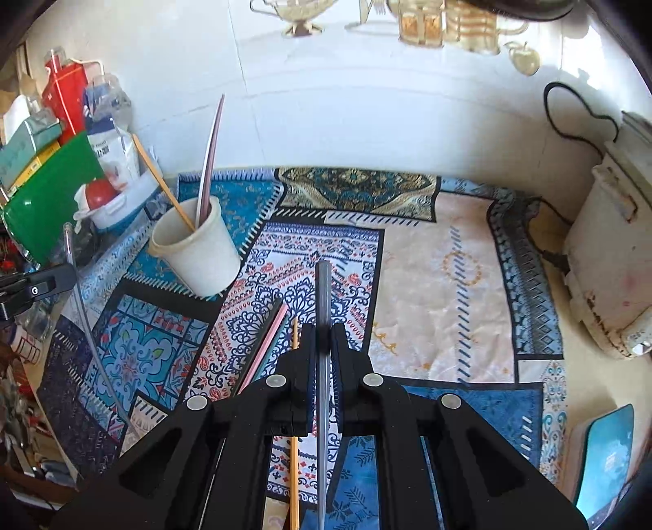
1. Please determine how far apart pixel [251, 289] and pixel [282, 294] are. Report lengths in cm. Reply in plain English.
The segment joining pixel [251, 289] and pixel [282, 294] has a length of 4.1 centimetres.
2. please estimate depth for pixel [282, 294]
Report lengths in cm. Reply in plain English.
The z-distance from the camera to pixel [282, 294] is 28.6 centimetres.
3. camera to pixel [185, 371] distance pls
Report lengths in cm. Reply in plain English.
From where the picture was taken, pixel [185, 371] is about 23.7 centimetres away.
4. Which of pixel [446, 273] and pixel [144, 235] is the camera farther from? Reply in plain English.
Between pixel [446, 273] and pixel [144, 235], the object deeper in the scene is pixel [144, 235].
5. I need to know if pixel [412, 76] is closer than 9.5 centimetres to the camera.
Nope.
6. depth from camera for pixel [379, 180]
Report lengths in cm. Reply in plain English.
Measured from the camera, pixel [379, 180] is 33.5 centimetres away.
7. What's the distance from my viewpoint to pixel [251, 289], in cm? Reply in plain English.
The photo places pixel [251, 289] at a depth of 29.5 centimetres.
